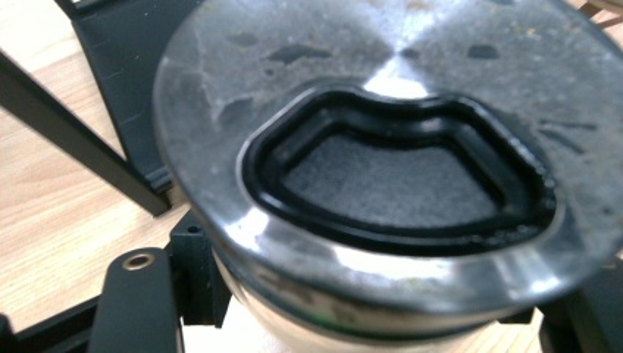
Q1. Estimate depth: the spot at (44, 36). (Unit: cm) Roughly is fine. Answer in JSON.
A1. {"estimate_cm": 26}

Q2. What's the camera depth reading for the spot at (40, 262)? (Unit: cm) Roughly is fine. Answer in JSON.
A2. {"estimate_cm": 16}

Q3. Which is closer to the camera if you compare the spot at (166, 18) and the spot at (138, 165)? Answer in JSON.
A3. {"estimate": "spot at (138, 165)"}

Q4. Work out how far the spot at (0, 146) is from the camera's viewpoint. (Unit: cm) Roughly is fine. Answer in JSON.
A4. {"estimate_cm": 20}

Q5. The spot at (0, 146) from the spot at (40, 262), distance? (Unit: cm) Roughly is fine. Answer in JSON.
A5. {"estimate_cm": 9}

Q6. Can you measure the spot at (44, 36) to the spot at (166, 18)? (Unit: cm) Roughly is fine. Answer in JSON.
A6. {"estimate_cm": 11}

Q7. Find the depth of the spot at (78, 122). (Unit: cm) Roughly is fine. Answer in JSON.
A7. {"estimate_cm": 11}

